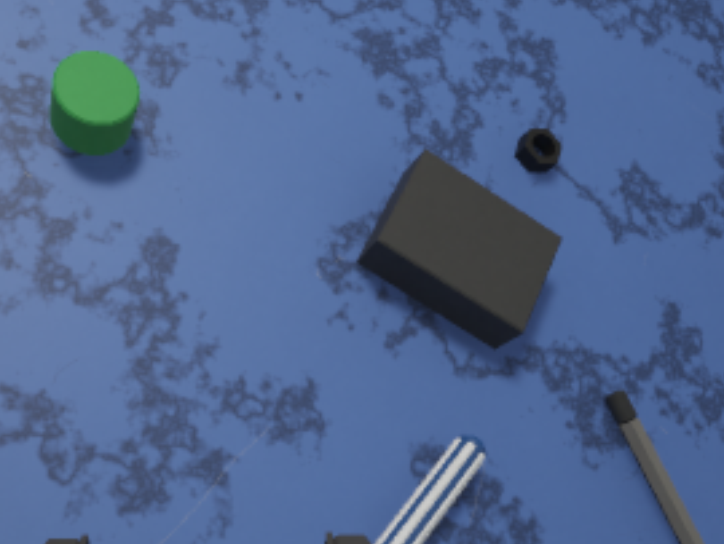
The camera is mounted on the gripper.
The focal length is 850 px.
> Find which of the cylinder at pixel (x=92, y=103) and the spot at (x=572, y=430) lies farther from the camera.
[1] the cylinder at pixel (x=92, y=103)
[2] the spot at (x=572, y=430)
[2] the spot at (x=572, y=430)
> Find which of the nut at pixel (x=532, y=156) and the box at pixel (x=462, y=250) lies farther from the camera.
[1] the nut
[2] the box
[1] the nut
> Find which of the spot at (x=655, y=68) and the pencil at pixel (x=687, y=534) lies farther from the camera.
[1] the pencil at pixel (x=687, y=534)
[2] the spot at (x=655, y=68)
[2] the spot at (x=655, y=68)
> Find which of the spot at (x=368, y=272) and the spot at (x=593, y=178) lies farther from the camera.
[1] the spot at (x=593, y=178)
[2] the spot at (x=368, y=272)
[1] the spot at (x=593, y=178)
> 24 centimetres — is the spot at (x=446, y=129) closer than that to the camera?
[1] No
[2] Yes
[1] No
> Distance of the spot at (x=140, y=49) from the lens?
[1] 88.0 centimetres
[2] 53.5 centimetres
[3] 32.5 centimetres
[3] 32.5 centimetres
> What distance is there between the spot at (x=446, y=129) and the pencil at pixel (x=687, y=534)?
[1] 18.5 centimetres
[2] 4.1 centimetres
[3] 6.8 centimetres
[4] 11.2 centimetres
[1] 18.5 centimetres
